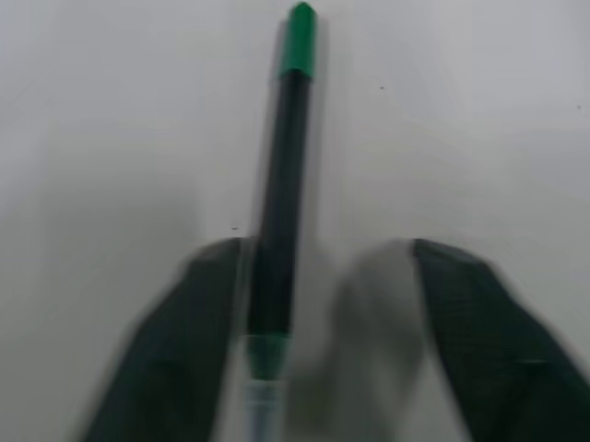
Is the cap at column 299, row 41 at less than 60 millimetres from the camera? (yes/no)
no

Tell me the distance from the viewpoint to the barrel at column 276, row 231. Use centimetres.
roughly 10.2 centimetres

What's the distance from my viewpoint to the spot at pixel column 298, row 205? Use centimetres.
roughly 10.9 centimetres

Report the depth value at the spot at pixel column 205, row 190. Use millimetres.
roughly 108 millimetres

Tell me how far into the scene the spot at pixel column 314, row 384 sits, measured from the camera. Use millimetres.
roughly 95 millimetres

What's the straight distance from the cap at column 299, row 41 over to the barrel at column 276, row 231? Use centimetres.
roughly 6.7 centimetres

